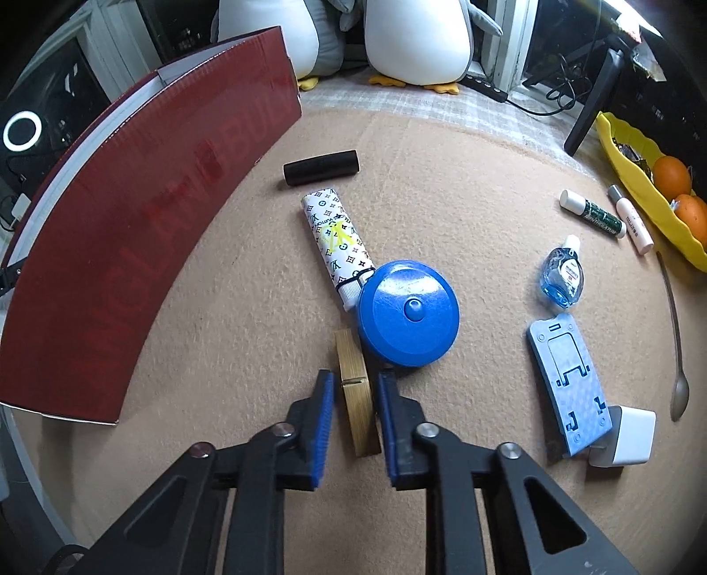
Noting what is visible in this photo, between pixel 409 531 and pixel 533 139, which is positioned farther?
pixel 533 139

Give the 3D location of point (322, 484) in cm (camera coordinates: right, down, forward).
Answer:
(-1.6, 8.6, 11.1)

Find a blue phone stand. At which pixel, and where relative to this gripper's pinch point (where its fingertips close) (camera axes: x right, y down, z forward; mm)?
[570,384], offset (113, 4, -23)

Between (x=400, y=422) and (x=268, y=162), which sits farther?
(x=268, y=162)

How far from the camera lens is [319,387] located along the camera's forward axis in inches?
4.10

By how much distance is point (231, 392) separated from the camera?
0.429 ft

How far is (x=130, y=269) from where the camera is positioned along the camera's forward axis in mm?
117

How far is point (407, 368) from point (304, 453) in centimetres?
7.2

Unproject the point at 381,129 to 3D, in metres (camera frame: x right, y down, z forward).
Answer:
(0.023, -0.155, 0.201)

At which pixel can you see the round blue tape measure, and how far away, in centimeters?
(409, 313), 12.0 centimeters

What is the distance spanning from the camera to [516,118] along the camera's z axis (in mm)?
213

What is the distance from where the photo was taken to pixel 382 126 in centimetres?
20.2

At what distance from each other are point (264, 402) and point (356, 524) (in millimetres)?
79

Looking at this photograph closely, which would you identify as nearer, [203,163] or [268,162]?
[203,163]

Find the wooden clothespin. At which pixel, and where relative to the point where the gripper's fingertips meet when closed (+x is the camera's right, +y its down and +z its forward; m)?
[355,398], offset (-0.001, 0.004, -0.014)

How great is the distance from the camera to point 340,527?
0.102 meters

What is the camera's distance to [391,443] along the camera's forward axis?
76 mm

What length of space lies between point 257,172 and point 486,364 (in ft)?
0.687

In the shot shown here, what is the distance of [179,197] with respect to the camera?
136 millimetres

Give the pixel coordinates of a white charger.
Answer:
(625,438)

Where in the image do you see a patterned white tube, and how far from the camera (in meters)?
(337,240), 0.146 meters
